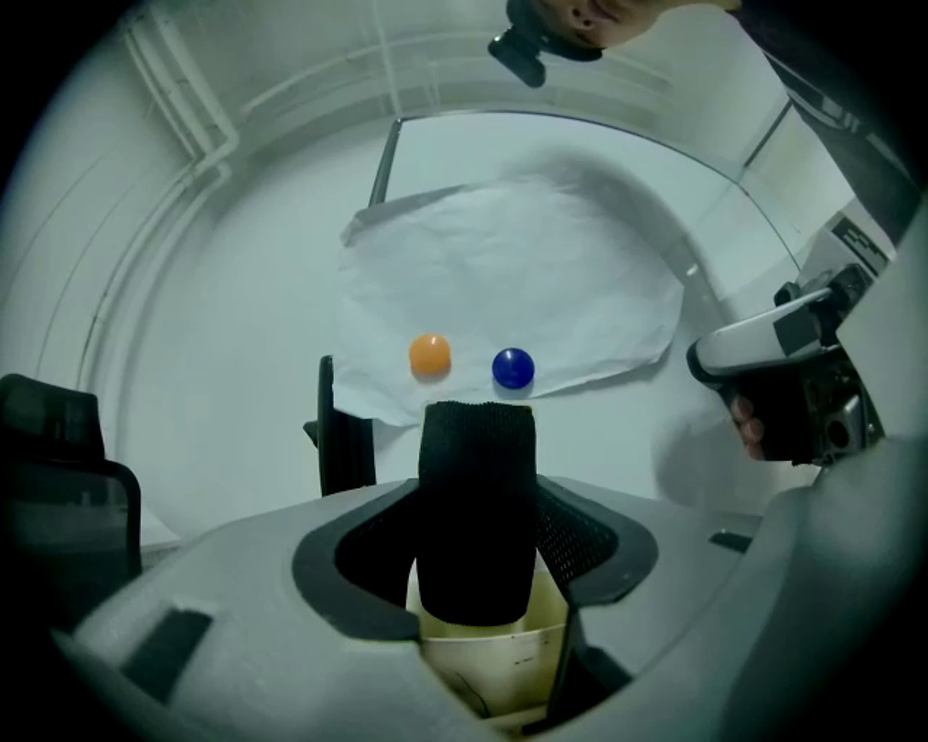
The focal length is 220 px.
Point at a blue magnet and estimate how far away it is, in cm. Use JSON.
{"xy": [514, 370], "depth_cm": 14.3}
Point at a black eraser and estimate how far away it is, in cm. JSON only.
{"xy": [474, 442], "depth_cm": 9.0}
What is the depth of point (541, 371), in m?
0.148
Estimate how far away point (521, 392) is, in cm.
14.7
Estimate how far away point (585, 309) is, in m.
0.152
